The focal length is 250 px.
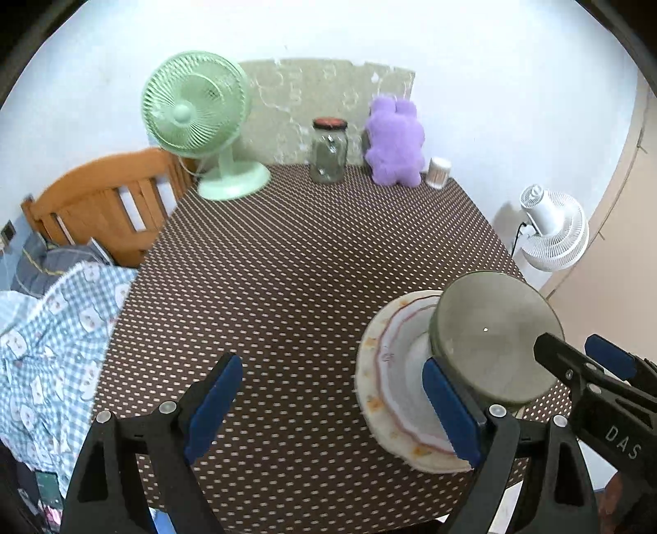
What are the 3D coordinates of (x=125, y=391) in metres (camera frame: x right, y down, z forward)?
(-0.248, 0.129, 0.211)

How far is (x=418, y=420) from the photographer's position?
7.42 inches

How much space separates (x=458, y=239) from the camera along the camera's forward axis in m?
0.423

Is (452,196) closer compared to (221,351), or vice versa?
(221,351)

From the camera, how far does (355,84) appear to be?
0.431m

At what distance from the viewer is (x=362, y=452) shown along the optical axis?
0.676 ft

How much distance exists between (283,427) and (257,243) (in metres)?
0.267

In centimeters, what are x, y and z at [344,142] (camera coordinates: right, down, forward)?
(2.6, -27.8, 43.9)

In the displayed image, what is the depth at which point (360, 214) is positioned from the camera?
1.454ft

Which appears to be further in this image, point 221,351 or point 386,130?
point 386,130

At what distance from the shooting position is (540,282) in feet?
3.455

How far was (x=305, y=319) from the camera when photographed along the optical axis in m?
0.299

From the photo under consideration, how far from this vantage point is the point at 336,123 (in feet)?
1.364

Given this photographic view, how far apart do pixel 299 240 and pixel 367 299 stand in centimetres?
14.3

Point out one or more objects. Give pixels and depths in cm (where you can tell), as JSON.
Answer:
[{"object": "wooden chair", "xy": [103, 197]}, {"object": "purple plush toy", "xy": [394, 140], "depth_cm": 45.7}, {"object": "glass jar", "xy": [329, 150]}, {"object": "plates", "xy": [390, 370], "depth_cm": 21.7}, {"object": "small white cup", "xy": [438, 173], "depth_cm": 51.1}, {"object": "brown dotted tablecloth", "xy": [288, 267], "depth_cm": 35.0}]

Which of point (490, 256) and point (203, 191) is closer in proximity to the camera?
point (490, 256)

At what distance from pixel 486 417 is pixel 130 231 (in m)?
0.936

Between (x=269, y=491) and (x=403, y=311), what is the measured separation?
0.751 ft
